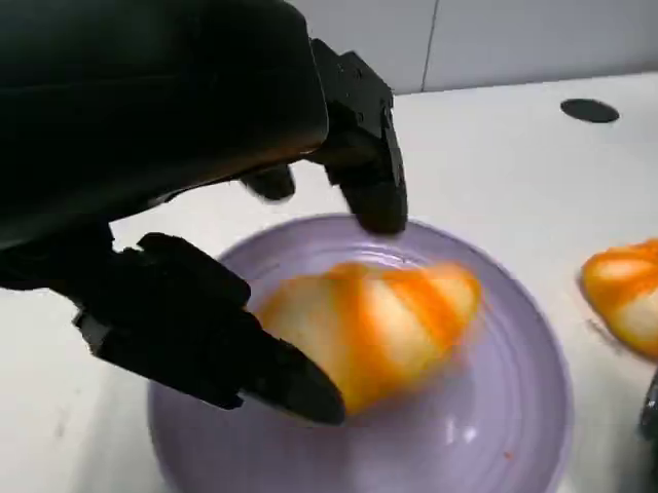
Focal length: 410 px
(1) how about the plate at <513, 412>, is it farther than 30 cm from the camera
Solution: Nope.
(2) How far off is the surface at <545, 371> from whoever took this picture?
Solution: Approximately 19.0 cm.
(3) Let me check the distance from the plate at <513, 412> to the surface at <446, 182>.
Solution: Approximately 18.5 cm.
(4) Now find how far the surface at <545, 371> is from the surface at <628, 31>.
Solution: Approximately 40.8 cm.
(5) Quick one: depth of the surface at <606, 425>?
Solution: Approximately 18.5 cm.
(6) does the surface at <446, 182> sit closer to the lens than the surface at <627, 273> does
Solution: Nope.
